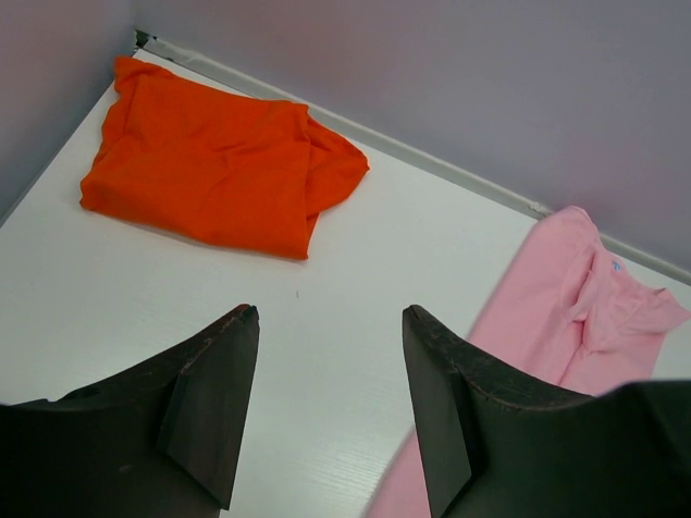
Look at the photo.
Comparing how far the pink t-shirt located at (563, 325) and the orange t-shirt located at (216, 161) are from the camera, the farther is the pink t-shirt.
The spot at (83, 292) lies at roughly 385 mm from the camera.
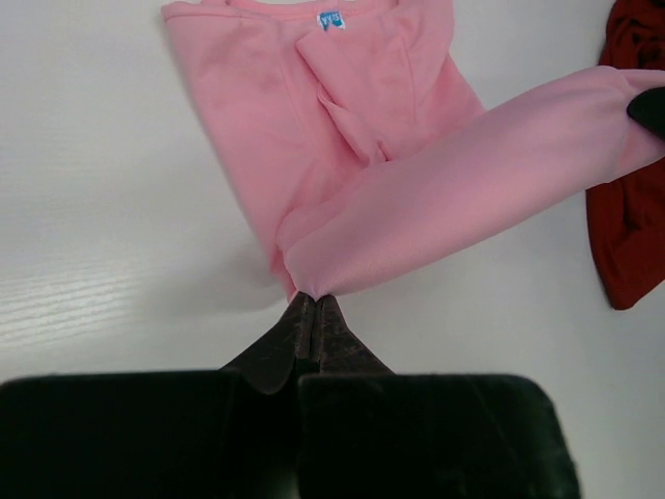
Comparing how far the spot at (572, 89) and the pink t-shirt located at (261, 115) are from the camera, the farther is the pink t-shirt located at (261, 115).
The spot at (245, 299) lies at roughly 296 mm from the camera.
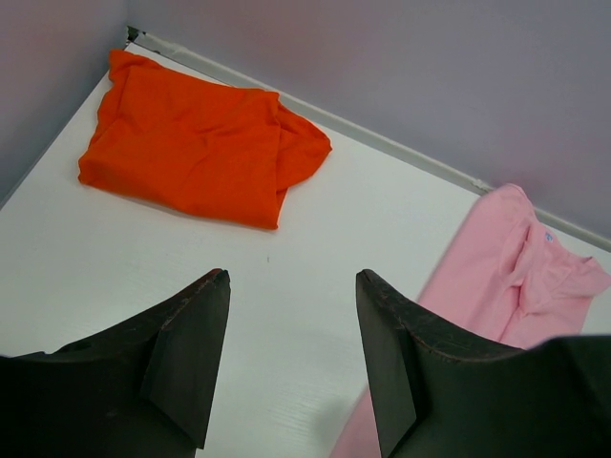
Comparing how far the spot at (272, 160) and the spot at (91, 264) are from the camera, the farther is the spot at (272, 160).
The orange t-shirt located at (197, 138) lies at roughly 461 mm from the camera.
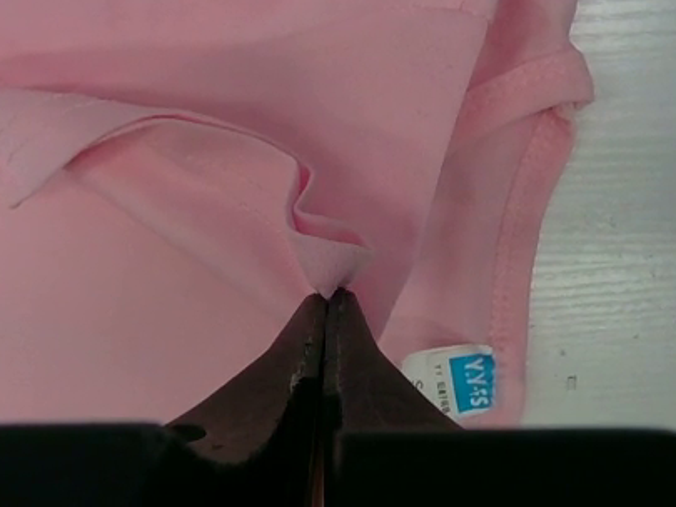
The spot at (77, 409) lies at roughly 241 mm from the camera.
